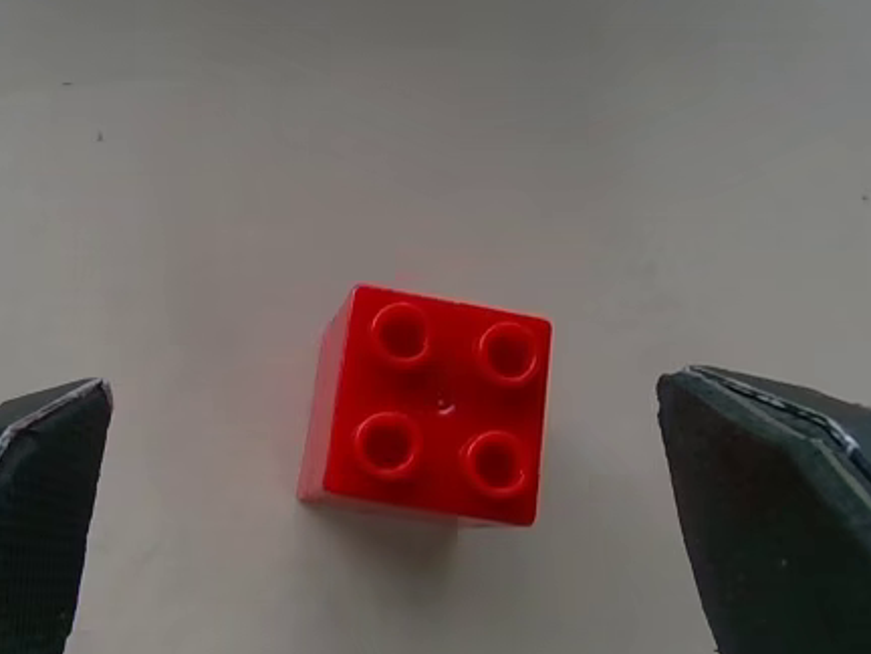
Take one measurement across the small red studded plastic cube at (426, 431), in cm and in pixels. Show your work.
Physical span ≈ 3.1 cm
Opposite edges: (416, 514), (444, 300)
Span in the image = sqrt((444 - 416)^2 + (514 - 300)^2) = 216 px
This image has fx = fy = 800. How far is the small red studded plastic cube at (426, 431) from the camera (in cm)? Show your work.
Distance from the camera = focal length * physical span / span in the image = 800 * 3.1 / 216 = 11.5 cm
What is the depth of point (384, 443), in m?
0.111
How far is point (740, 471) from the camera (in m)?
0.080
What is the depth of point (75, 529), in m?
0.089
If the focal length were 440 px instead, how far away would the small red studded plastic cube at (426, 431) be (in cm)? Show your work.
Distance from the camera = focal length * physical span / span in the image = 440 * 3.1 / 216 = 6.3 cm
